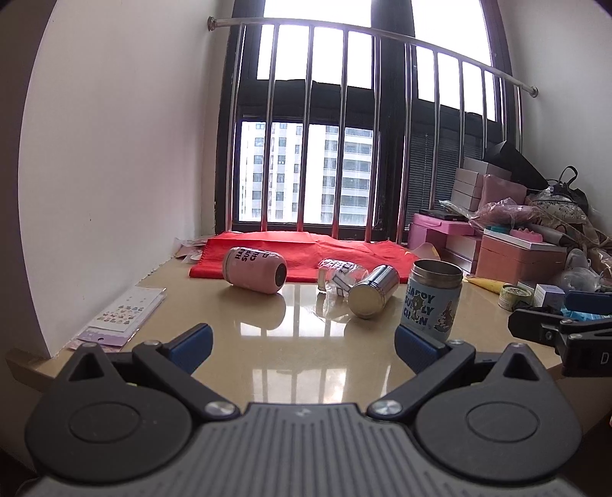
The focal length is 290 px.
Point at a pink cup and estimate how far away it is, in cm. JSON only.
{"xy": [254, 270], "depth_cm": 52.0}
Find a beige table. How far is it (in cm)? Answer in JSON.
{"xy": [298, 367], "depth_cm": 33.0}
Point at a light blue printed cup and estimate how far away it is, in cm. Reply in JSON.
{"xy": [432, 299], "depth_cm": 34.5}
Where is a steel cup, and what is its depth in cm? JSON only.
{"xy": [373, 291], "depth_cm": 44.7}
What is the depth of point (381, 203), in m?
1.121
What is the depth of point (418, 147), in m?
1.064
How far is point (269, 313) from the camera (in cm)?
46.8
